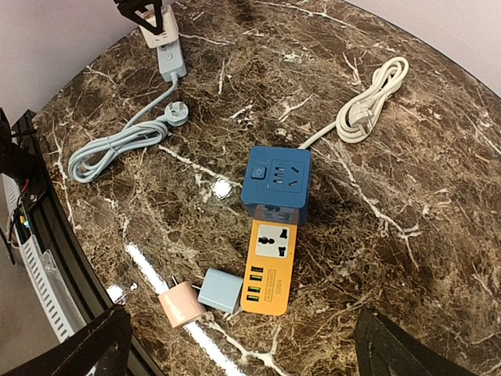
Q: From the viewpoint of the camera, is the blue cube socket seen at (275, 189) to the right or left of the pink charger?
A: right
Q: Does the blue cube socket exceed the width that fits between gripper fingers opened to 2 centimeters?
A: Yes
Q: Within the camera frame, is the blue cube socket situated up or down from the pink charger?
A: up
